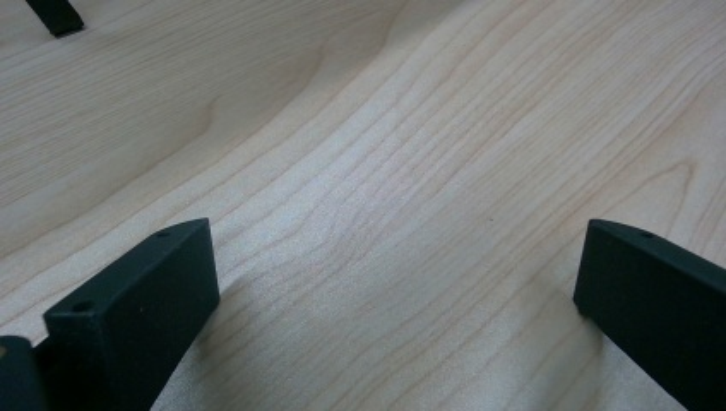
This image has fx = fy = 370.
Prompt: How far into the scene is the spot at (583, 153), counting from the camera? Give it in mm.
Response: 144 millimetres

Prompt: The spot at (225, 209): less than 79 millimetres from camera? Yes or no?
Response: No

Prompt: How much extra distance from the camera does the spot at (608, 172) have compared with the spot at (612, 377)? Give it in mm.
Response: 53 millimetres

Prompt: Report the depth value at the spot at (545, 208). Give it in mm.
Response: 131 millimetres

